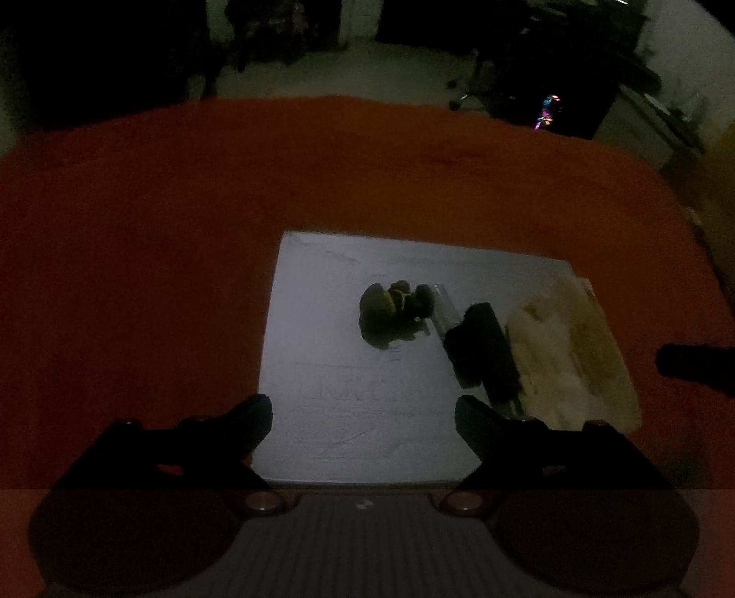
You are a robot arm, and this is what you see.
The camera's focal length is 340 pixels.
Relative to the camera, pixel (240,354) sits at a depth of 0.309 m.
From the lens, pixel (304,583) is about 0.040 m away.
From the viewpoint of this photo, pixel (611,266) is 0.435 m away.
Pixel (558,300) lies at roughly 0.261 m from the camera.
